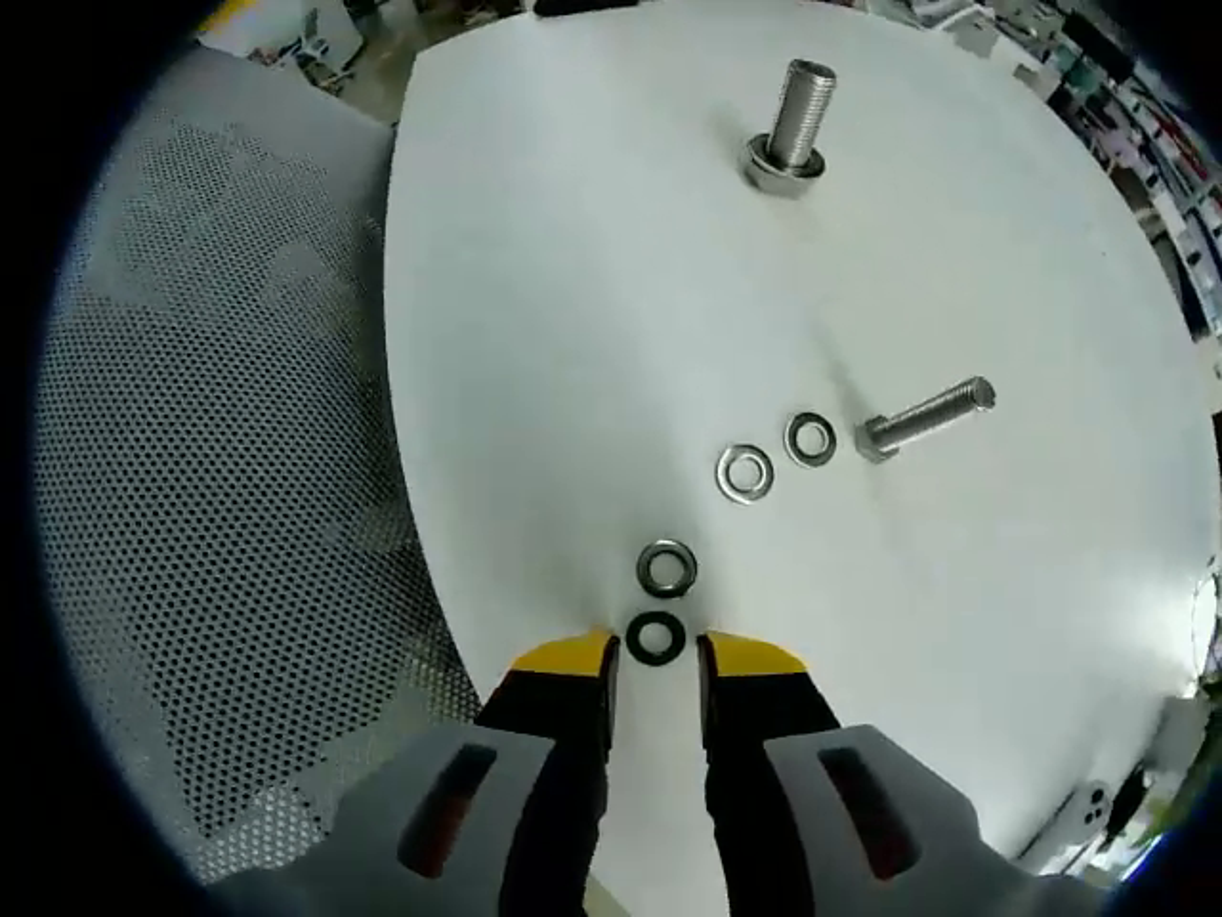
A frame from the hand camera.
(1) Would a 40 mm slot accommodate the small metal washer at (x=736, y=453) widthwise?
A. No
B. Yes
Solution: B.
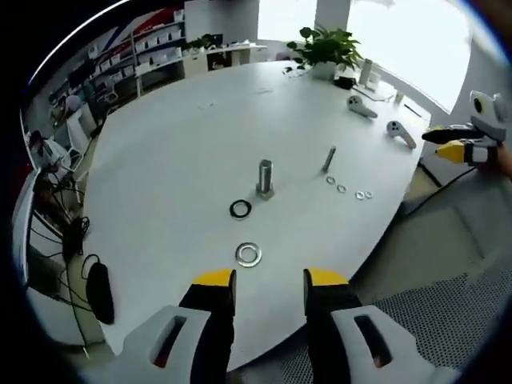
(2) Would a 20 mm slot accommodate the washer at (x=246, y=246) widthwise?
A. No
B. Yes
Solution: A.
